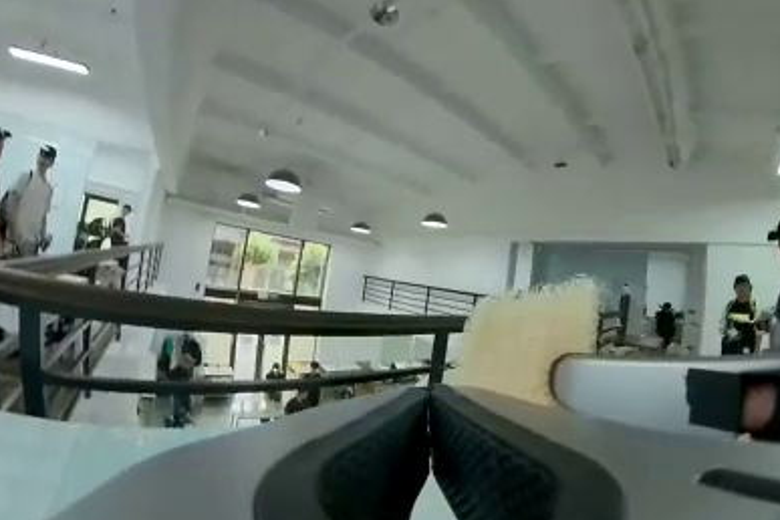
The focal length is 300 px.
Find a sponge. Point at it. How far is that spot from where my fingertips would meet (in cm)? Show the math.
Where the fingertips would meet: at (447, 383), depth ≈ 11.0 cm
Sponge: at (529, 339), depth ≈ 13.3 cm
Ahead = object depth − fingertip depth = 13.3 − 11.0 = 2.3 cm
Right of the fingertips ≈ 3.9 cm
Down from the fingertips ≈ -0.9 cm
Straight-line distance = √(ahead² + right² + down²) = √(2.3² + 3.9² + (-0.9)²) = 4.6 cm
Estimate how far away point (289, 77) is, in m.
3.491
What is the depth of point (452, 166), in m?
5.568
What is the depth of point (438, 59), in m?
3.133
